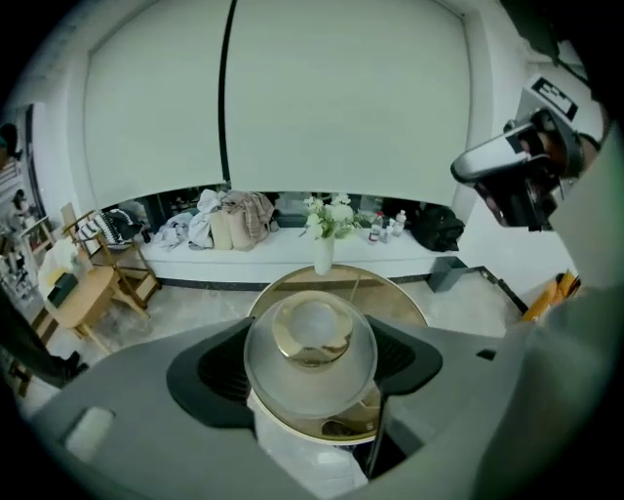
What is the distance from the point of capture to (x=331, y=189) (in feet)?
2.978

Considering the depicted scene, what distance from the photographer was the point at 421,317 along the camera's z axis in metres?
0.427

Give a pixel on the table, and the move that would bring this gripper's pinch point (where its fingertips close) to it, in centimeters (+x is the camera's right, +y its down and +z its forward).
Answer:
(396, 292), offset (35.0, 13.3, 44.5)

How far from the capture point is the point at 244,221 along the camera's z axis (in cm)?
76.3

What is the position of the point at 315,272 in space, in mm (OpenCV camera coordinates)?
(19, 108, 634)

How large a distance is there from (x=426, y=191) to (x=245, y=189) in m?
1.320

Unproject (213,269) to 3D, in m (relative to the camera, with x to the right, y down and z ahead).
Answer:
(-0.703, 0.150, 0.940)

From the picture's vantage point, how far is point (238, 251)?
86.7cm

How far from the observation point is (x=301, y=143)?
0.744 metres

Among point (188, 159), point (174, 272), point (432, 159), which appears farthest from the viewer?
point (174, 272)

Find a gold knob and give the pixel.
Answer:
[310,336]

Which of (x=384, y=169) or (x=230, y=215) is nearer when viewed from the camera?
(x=230, y=215)

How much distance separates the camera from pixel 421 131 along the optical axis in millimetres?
693

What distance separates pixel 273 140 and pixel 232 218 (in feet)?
1.655

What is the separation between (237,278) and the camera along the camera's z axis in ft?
3.296

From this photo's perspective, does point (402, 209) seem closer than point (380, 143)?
No

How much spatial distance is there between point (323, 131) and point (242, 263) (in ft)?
3.139

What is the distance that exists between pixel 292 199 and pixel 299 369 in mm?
1244

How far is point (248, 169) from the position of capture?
801mm
